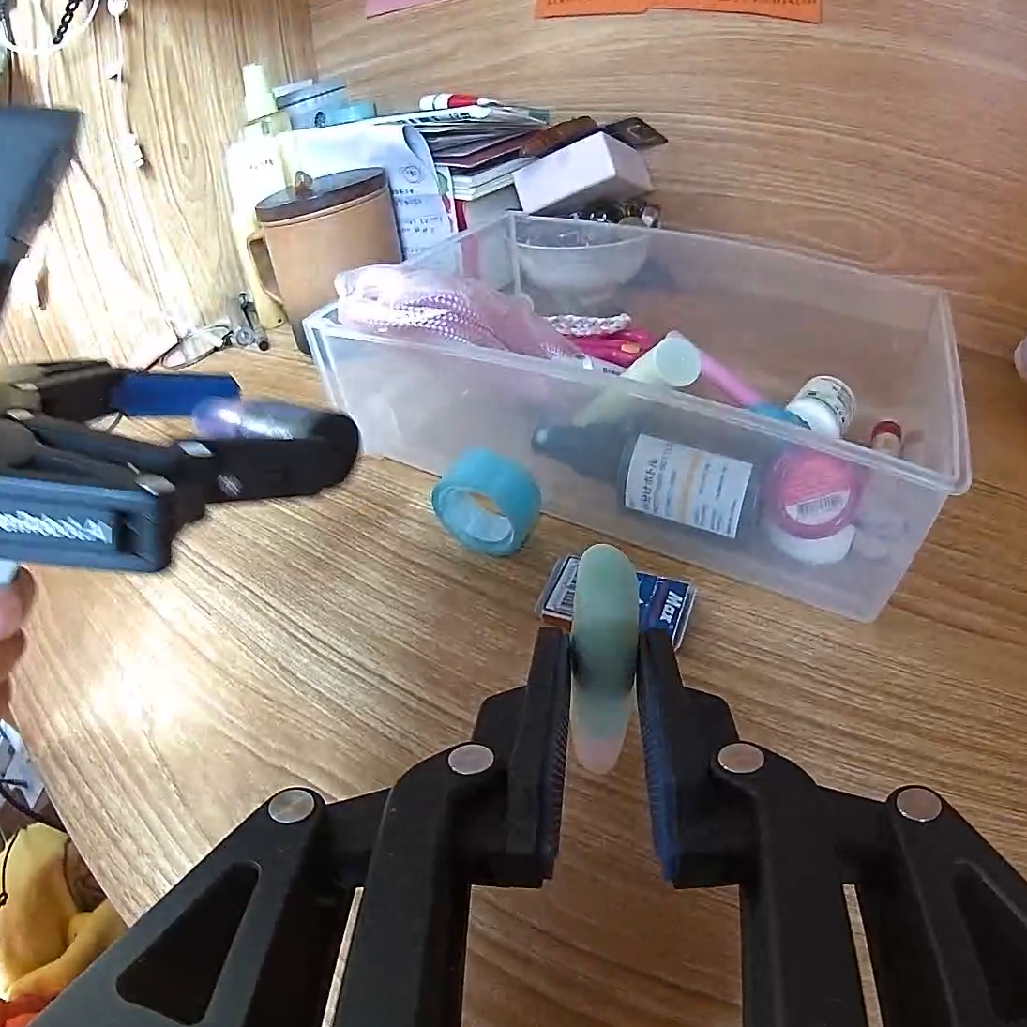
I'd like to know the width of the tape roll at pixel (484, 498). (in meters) 0.038m
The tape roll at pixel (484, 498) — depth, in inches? 8.2in
